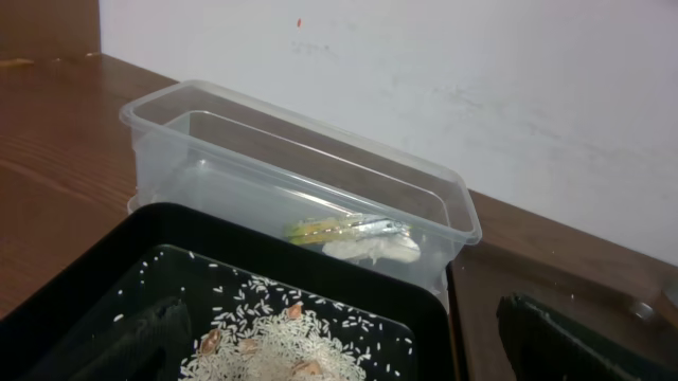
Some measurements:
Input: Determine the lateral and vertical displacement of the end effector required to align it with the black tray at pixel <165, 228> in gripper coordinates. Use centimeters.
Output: 14.9 cm left, 8.4 cm down.
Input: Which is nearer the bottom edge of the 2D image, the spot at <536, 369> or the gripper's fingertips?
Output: The spot at <536, 369>.
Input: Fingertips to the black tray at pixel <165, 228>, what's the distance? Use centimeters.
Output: 24.6 cm.
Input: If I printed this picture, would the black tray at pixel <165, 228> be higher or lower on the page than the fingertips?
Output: Higher.
